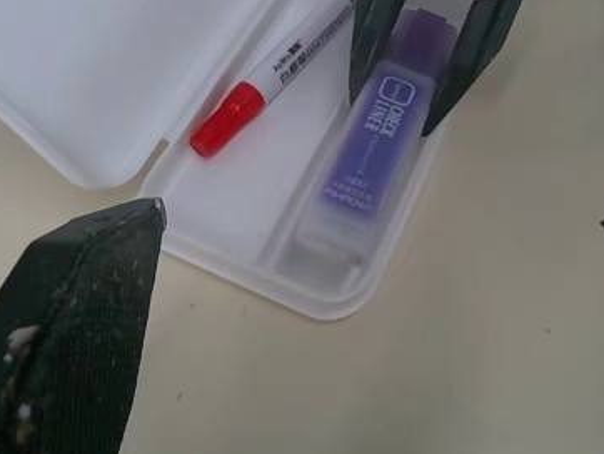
### From where the camera is, is the surface at 236,20 the more distant one compared to the surface at 100,89? (Y/N)
Y

### From where the camera is, is the surface at 115,307 the more distant one compared to the red marker located at 274,75? (Y/N)
N

### From where the camera is, is the surface at 209,67 the more distant one compared to the surface at 461,34? (Y/N)
Y

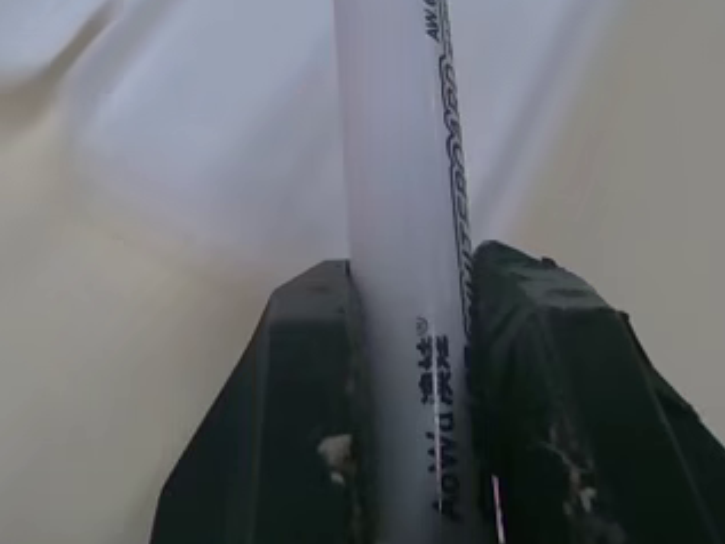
### From where the camera is, is the surface at 316,360 the more distant one compared to the red marker located at 401,184? (Y/N)
N

### From where the camera is, is the surface at 463,469 the more distant one compared to the surface at 415,17? (Y/N)
N

### From where the camera is, is the surface at 632,462 the more distant one compared to the surface at 94,138? (Y/N)
N

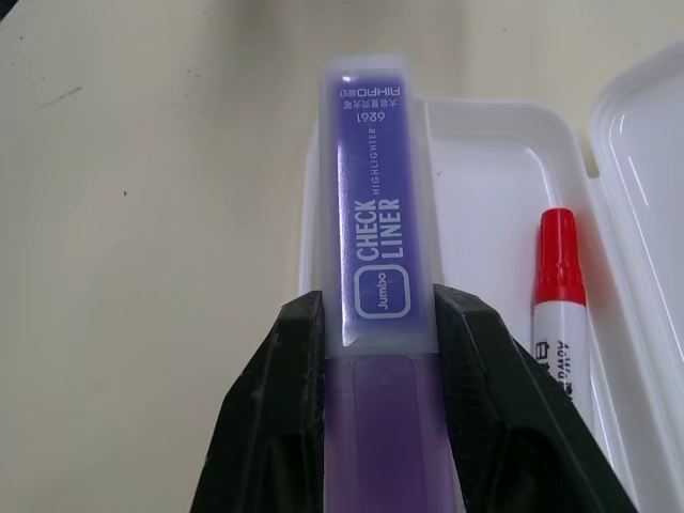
### From where the camera is, is the surface at 210,234 the more distant one compared to the purple highlighter located at 374,258? (Y/N)
Y

### From where the camera is, is the surface at 248,95 the more distant one compared to the surface at 425,332? (Y/N)
Y

### From where the camera is, is the surface at 488,357 the more distant one compared to the surface at 562,67? (Y/N)
N

